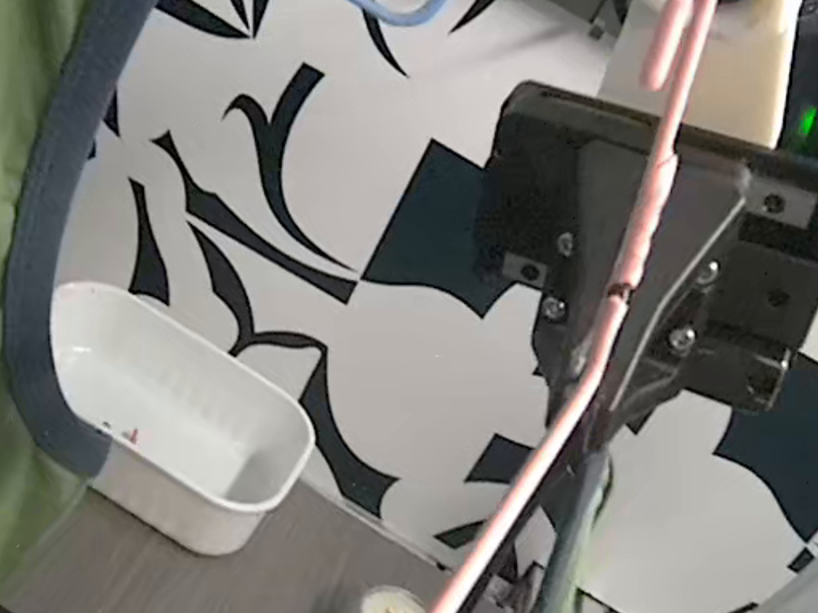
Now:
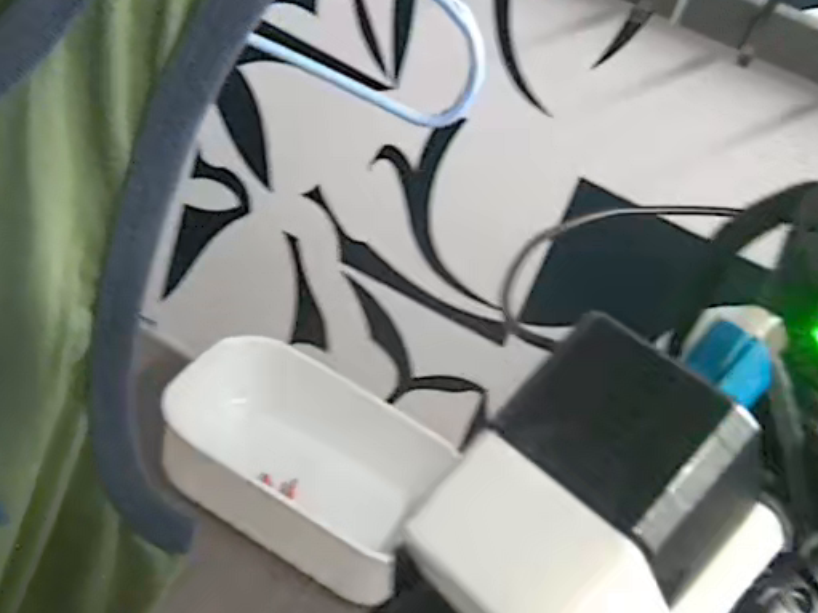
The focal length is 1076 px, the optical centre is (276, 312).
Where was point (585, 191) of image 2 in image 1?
[435, 153]
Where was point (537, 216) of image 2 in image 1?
[387, 175]
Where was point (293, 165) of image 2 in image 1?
[143, 111]
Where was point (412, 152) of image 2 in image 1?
[267, 103]
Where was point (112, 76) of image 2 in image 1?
out of view
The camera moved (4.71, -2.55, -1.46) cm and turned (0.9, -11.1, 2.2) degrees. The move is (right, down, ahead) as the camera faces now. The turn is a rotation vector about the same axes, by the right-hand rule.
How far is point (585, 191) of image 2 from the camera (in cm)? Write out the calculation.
Same point in image 1: (435, 153)
Lens distortion: small, but non-square pixels can throw off triangulation
Estimated depth ≈ 83.4 cm
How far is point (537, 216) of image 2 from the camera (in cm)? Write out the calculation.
Same point in image 1: (387, 175)
Lens distortion: small, but non-square pixels can throw off triangulation
Estimated depth ≈ 86.0 cm
